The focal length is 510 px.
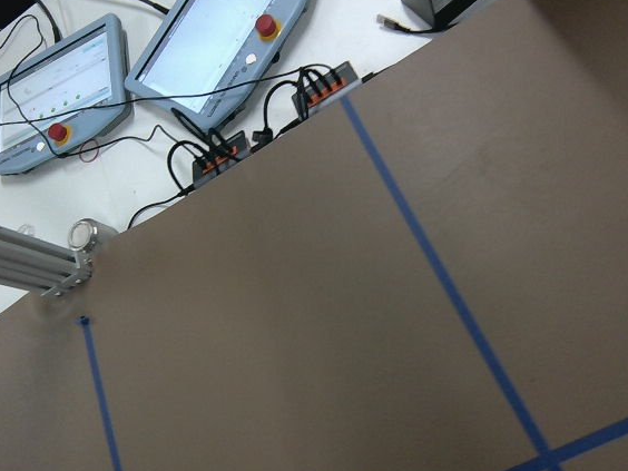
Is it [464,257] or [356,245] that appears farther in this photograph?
[356,245]

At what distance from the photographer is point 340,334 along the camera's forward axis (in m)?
0.503

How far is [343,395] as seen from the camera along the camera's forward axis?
1.590ft

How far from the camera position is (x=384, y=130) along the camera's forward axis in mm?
549

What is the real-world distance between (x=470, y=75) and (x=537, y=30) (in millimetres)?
76

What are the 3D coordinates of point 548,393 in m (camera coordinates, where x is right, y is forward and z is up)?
(0.190, 0.424, -0.129)

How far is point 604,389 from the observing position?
0.411m

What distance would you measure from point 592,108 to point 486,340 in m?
0.234

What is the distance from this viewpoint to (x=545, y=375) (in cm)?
42.9

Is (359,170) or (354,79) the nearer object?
(359,170)

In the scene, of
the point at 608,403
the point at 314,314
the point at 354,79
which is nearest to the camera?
the point at 608,403

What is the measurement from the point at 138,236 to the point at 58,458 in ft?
0.883

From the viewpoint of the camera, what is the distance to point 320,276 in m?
0.528

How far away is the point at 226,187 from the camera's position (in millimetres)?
604

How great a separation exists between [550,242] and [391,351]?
0.171 meters

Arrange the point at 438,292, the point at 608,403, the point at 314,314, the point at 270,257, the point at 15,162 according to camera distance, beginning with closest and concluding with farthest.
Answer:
the point at 608,403, the point at 438,292, the point at 314,314, the point at 270,257, the point at 15,162

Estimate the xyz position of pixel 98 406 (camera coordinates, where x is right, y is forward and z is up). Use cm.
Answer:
(-24.6, 58.3, -19.6)

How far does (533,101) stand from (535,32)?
7.8cm

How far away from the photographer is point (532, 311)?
1.464 feet

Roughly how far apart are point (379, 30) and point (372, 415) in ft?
1.552

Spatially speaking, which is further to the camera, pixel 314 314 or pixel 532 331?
pixel 314 314

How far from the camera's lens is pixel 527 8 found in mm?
529

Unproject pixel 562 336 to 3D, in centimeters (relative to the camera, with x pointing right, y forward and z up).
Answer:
(20.6, 43.3, -8.4)
